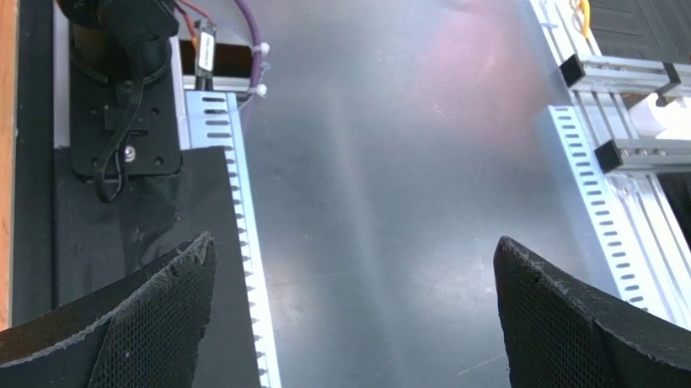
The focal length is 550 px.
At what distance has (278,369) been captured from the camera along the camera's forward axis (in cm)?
36.4

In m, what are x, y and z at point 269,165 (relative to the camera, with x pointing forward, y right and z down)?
(0.424, -0.059, -0.022)

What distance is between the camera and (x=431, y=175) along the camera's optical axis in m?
0.48

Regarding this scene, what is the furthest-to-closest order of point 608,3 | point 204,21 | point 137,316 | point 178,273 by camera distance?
point 608,3 → point 204,21 → point 178,273 → point 137,316

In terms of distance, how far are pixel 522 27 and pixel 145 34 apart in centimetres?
45.1

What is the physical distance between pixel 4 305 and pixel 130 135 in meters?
0.13

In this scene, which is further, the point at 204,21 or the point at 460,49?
the point at 460,49

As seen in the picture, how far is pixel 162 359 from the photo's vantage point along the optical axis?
0.362 ft

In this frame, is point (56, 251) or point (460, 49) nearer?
point (56, 251)

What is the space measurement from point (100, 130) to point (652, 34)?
8.476 feet

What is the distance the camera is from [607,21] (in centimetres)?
226.1

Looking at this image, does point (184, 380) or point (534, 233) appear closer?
point (184, 380)

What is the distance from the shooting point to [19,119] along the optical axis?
14.60 inches

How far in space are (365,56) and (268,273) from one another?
0.23 metres

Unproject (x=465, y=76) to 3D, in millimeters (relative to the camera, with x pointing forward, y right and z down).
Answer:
(553, 123, -120)

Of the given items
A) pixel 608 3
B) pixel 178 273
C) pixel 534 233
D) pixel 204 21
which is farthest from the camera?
pixel 608 3

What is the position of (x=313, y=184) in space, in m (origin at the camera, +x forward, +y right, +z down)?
(0.433, -0.025, -0.008)

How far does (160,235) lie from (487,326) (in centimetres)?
26.0

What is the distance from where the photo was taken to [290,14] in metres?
0.50

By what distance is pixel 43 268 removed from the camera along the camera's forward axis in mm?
340

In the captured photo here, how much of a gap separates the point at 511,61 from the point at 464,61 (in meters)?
0.07

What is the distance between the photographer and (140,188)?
37.8 cm

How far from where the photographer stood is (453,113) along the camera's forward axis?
1.719ft
